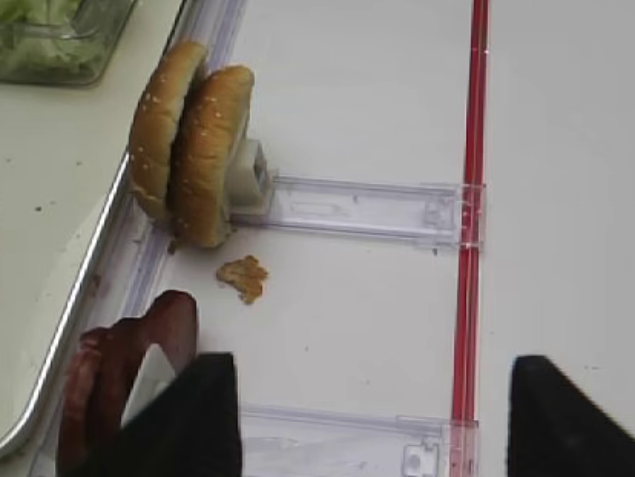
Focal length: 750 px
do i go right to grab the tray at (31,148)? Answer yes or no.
no
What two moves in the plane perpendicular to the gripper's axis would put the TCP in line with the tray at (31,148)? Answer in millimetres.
193 millimeters to the left; 53 millimeters down
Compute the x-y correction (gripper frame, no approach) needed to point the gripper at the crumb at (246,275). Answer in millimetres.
64 millimeters to the left; 99 millimeters down
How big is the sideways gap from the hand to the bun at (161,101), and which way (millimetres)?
91 millimeters to the left
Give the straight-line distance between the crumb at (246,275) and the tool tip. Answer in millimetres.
269 millimeters
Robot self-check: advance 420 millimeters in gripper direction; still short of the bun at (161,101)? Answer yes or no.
no
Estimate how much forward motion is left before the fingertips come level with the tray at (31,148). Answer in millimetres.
312 millimeters
